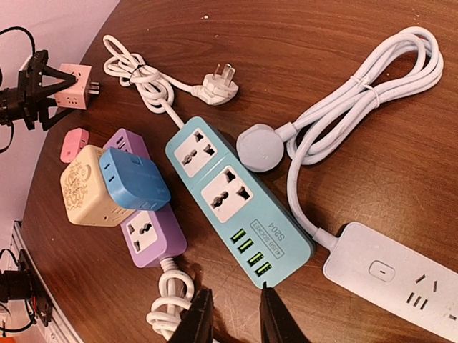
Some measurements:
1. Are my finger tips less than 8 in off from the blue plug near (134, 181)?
yes
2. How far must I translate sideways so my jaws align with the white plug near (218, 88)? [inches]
left: 0.6
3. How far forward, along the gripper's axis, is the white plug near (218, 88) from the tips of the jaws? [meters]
0.165
